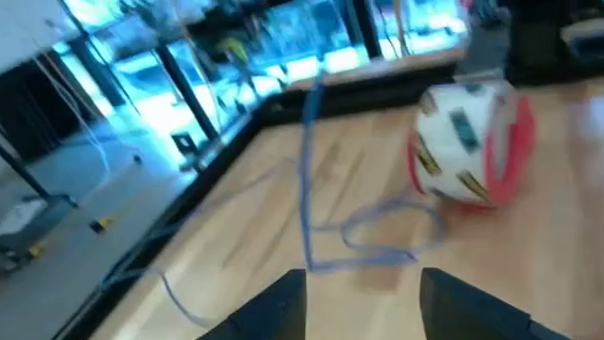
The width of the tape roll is 7.9 centimeters.
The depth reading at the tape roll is 25.2 centimeters.
